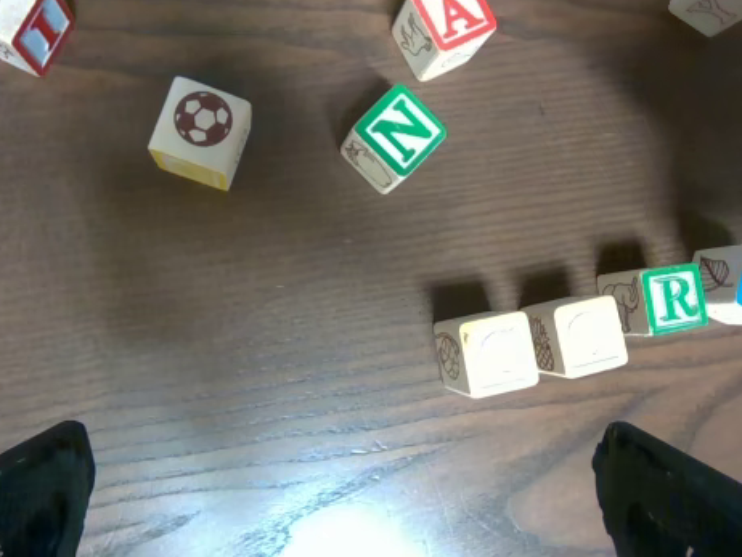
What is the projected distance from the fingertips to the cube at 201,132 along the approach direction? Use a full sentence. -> In the pointing direction, the distance still to close between the jaws and the cube at 201,132 is 12.5 cm.
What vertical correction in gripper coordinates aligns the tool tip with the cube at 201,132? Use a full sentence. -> For the arm to point straight at the cube at 201,132, its up/down shift in the end effector's frame is 3.3 cm up.
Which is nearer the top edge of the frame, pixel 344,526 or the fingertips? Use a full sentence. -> The fingertips are closer to the top edge than pixel 344,526.
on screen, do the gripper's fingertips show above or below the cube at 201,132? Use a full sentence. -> In the photo, the gripper's fingertips are below the cube at 201,132.
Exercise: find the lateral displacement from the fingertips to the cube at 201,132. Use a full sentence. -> Relative to the jaws, the side-to-side position of the cube at 201,132 is 5.1 cm to the left.
